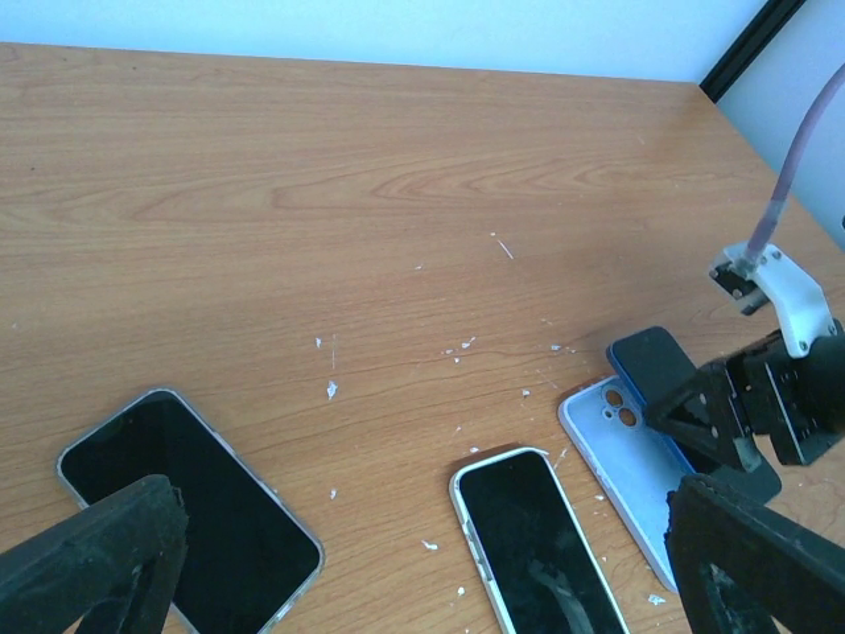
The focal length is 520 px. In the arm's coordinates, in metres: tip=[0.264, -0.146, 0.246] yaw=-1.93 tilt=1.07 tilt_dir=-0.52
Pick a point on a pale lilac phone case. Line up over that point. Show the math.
Pale lilac phone case: at (618, 452)
Where the gripper would land: (302, 619)
Error right in the picture ~ 0.222 m
Error up in the picture ~ 0.117 m
Picture right, in the arm's axes = (cos(yaw), sin(yaw)) = (cos(-1.93), sin(-1.93)) = (-0.352, -0.936)
Picture up, in the arm's axes = (-sin(yaw), cos(yaw)) = (0.936, -0.352)
Move = error right * picture right + error up * picture up = 0.222 * (-0.352, -0.936) + 0.117 * (0.936, -0.352) = (0.031, -0.249) m
New position = tip + move = (0.264, -0.146) + (0.031, -0.249) = (0.295, -0.395) m
Distance to move = sqrt(0.031**2 + (-0.249)**2) = 0.251 m
Lined up before the move (within 0.02 m)? 0.251 >= 0.02, so no
